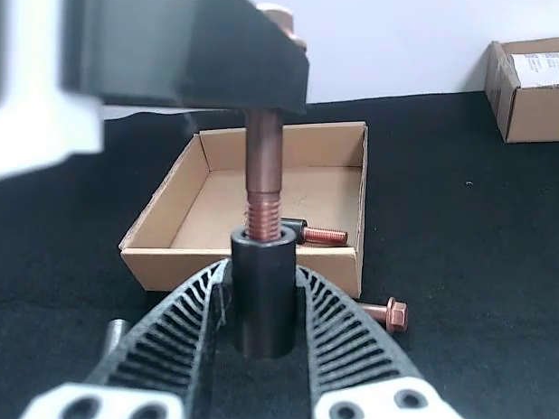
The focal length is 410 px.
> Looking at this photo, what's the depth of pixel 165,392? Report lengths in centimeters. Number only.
8.2
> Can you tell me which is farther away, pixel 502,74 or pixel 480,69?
pixel 480,69
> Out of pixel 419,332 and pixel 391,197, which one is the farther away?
pixel 391,197
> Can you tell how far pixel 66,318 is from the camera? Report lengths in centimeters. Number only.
30.9
